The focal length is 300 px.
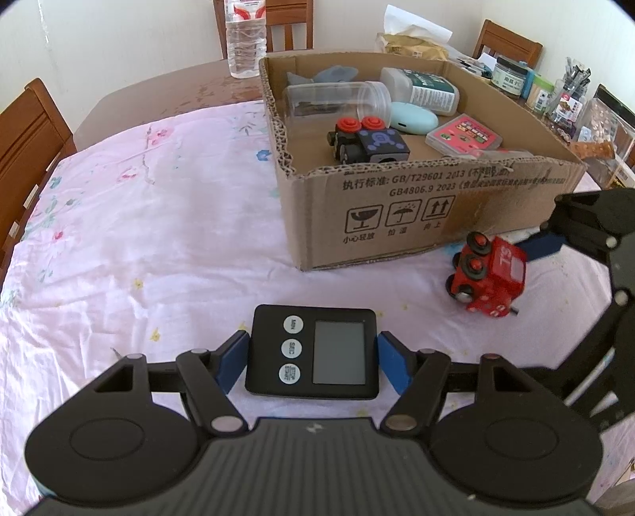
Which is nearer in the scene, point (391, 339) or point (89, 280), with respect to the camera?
point (391, 339)

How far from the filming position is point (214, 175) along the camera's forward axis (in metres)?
0.24

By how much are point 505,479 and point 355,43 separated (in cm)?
145.4

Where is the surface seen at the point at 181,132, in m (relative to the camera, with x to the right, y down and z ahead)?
(-0.152, -0.153, 0.288)

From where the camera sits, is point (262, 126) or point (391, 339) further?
point (262, 126)

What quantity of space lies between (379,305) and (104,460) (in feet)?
0.52

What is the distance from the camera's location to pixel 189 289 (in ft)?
0.57

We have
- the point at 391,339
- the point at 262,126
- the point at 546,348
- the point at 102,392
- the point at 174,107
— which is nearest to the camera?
the point at 102,392

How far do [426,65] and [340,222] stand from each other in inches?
12.18

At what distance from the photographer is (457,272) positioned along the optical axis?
165 millimetres

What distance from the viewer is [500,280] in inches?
5.97

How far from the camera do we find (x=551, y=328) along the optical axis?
0.524ft

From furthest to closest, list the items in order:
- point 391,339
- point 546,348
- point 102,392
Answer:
point 546,348, point 391,339, point 102,392

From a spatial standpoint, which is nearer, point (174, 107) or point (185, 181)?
point (185, 181)

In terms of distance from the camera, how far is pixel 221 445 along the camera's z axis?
1.97 inches

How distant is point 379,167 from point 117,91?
0.65 m

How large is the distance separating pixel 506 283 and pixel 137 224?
0.27m

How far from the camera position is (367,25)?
3.191 ft

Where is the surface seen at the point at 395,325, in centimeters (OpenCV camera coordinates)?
(4.7, 3.4, 16.6)

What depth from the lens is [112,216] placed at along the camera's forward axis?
21.3 cm

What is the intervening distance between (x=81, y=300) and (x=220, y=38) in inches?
44.38

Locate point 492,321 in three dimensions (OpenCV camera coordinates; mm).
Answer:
(116, 36, 166)

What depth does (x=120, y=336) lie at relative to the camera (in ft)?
0.50
